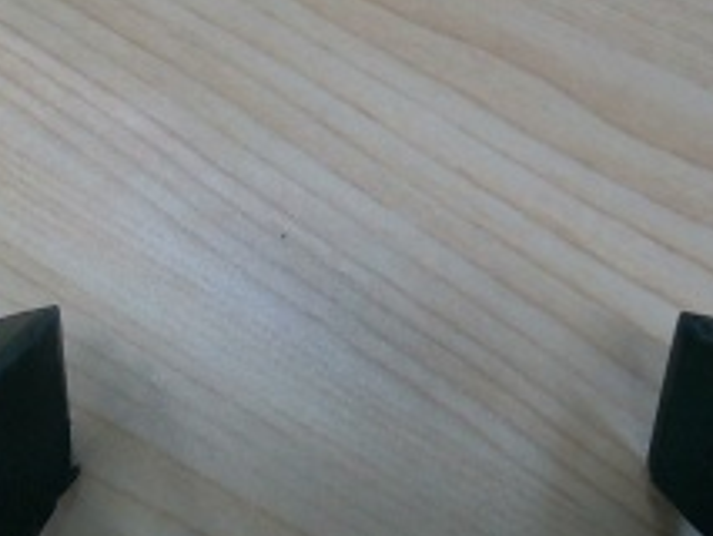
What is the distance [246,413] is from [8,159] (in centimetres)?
6.3

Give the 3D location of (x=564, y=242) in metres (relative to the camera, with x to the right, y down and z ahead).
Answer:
(0.034, -0.004, 0.124)

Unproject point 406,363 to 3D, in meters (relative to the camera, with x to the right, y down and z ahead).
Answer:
(0.007, 0.014, 0.109)

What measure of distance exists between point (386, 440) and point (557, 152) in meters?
0.06

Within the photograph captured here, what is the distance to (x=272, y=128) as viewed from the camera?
0.13m

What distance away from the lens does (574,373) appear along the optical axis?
111 millimetres

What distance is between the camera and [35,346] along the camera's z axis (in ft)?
0.25

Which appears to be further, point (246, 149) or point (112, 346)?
point (246, 149)

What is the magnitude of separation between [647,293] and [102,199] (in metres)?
0.09

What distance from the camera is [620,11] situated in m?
0.15

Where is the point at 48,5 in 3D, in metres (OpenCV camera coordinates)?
(-0.061, -0.052, 0.143)

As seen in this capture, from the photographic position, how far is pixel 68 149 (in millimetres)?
124

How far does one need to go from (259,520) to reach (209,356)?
0.083 feet

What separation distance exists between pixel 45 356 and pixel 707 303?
99 millimetres

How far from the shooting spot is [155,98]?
5.19 inches

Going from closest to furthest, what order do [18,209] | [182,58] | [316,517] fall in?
[316,517] < [18,209] < [182,58]

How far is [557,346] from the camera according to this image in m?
0.11

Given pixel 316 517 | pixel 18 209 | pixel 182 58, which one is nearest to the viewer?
pixel 316 517

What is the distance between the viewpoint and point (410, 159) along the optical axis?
13.0 centimetres

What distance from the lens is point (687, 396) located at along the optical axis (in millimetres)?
87

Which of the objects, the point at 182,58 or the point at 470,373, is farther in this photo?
the point at 182,58

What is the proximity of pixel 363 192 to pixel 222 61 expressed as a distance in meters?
0.04

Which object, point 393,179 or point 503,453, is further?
point 393,179
